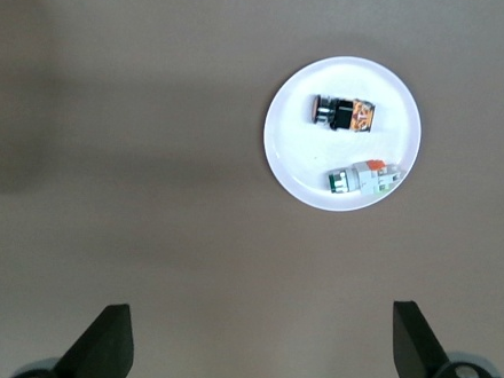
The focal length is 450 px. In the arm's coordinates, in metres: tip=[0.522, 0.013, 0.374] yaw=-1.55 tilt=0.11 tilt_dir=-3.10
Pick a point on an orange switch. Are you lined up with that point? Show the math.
Orange switch: pixel (343, 113)
Going straight down, the gripper lands at: (278, 128)
Gap right in the picture: about 0.073 m
Gap up in the picture: about 0.019 m
Picture right, in the arm's axes = (cos(yaw), sin(yaw)) = (cos(-1.55), sin(-1.55)) = (0.021, -1.000)
Picture up, in the arm's axes = (-sin(yaw), cos(yaw)) = (1.000, 0.021)
Move = gap right * picture right + gap up * picture up = 0.073 * (0.021, -1.000) + 0.019 * (1.000, 0.021) = (0.021, -0.073) m
Target = tip + move = (0.522, 0.013) + (0.021, -0.073) = (0.543, -0.060) m
Distance to move = sqrt(0.021^2 + (-0.073)^2) = 0.076 m
Lined up (within 0.02 m)? 0.076 >= 0.02, so no
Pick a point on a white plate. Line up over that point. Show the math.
White plate: pixel (296, 149)
Going straight down, the gripper lands at: (278, 128)
Gap right in the picture: about 0.020 m
Gap up in the picture: about -0.027 m
Picture right, in the arm's axes = (cos(yaw), sin(yaw)) = (cos(-1.55), sin(-1.55)) = (0.021, -1.000)
Picture up, in the arm's axes = (-sin(yaw), cos(yaw)) = (1.000, 0.021)
Move = gap right * picture right + gap up * picture up = 0.020 * (0.021, -1.000) + (-0.027) * (1.000, 0.021) = (-0.027, -0.021) m
Target = tip + move = (0.522, 0.013) + (-0.027, -0.021) = (0.495, -0.008) m
Distance to move = sqrt((-0.027)^2 + (-0.021)^2) = 0.034 m
Lined up to begin with (within 0.02 m)? 0.034 >= 0.02, so no
